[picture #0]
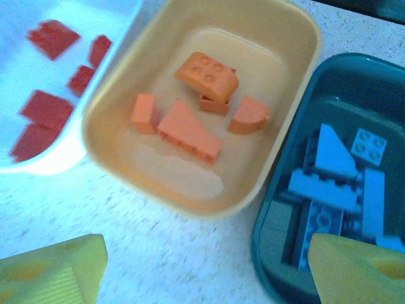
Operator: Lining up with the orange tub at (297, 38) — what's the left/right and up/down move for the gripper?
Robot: right: 10.0 centimeters; up: 6.7 centimeters
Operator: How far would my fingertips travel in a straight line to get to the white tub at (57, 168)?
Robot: around 21.0 centimeters
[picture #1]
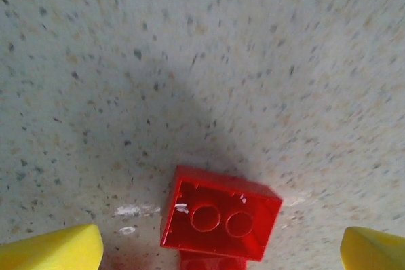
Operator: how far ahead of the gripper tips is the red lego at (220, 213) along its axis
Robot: around 2.2 centimeters
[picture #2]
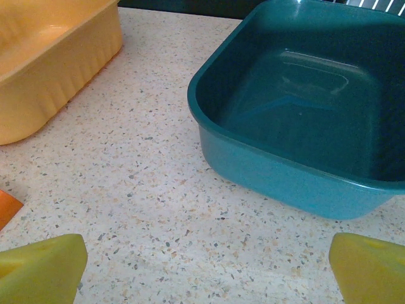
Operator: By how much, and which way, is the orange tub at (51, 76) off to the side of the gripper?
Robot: left: 14.2 centimeters
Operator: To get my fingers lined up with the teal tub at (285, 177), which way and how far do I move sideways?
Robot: right: 4.8 centimeters
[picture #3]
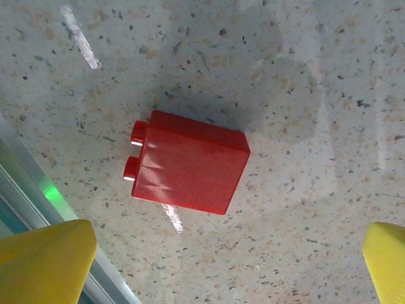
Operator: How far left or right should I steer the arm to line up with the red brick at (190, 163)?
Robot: left: 1.4 centimeters
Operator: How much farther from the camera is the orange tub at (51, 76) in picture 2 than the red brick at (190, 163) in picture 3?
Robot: 12.6 centimeters
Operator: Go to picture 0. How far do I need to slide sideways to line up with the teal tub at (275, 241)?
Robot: right: 6.9 centimeters
